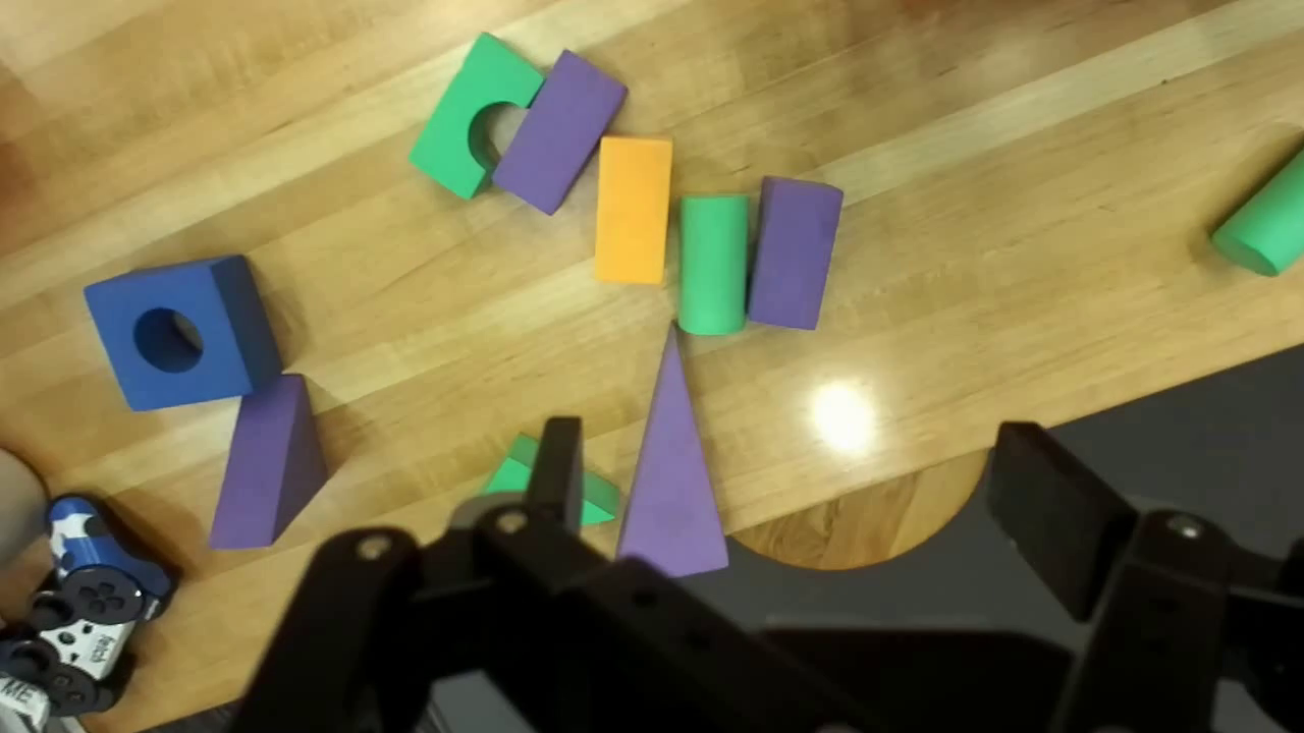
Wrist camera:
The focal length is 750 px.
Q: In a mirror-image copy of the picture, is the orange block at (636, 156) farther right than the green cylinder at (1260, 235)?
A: yes
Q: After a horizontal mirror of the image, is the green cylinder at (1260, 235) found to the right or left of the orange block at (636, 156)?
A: left
